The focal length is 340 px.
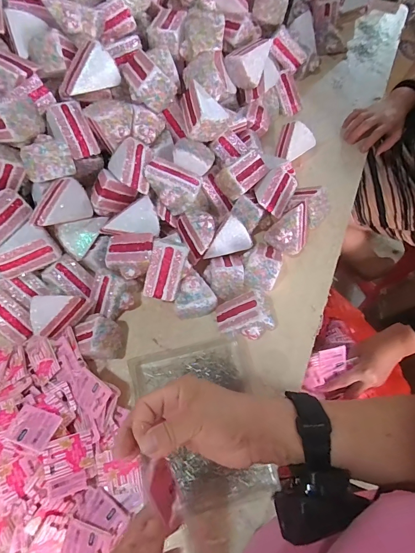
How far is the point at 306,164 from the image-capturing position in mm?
742

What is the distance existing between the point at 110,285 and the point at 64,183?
174 mm

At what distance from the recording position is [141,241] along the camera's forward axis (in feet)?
1.715

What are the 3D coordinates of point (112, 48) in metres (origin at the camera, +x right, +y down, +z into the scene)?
(-0.172, -0.413, 0.618)

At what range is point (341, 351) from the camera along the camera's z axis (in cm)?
60.8

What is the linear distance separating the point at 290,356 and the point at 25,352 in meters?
0.435

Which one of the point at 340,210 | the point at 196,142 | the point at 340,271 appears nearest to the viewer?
the point at 196,142

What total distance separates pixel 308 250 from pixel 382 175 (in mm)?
552

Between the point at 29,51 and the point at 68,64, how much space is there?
78mm

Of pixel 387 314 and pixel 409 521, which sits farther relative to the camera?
pixel 387 314

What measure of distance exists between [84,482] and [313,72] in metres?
1.038

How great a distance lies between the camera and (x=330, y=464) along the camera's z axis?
0.278 m

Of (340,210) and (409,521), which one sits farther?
(340,210)

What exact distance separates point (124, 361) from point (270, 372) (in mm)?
237

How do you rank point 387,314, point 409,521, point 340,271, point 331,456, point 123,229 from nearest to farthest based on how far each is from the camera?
point 409,521 < point 331,456 < point 123,229 < point 387,314 < point 340,271

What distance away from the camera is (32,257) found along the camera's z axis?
535 millimetres

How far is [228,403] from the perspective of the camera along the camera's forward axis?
28.7 centimetres

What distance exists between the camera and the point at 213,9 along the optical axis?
0.671 m

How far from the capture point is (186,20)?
2.101 ft

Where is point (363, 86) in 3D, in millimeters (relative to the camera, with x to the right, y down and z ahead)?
(428, -520, 934)

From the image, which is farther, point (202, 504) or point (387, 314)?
point (387, 314)

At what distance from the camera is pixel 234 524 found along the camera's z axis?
0.460 meters

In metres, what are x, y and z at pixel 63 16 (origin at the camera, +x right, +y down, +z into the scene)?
(-0.240, -0.434, 0.569)
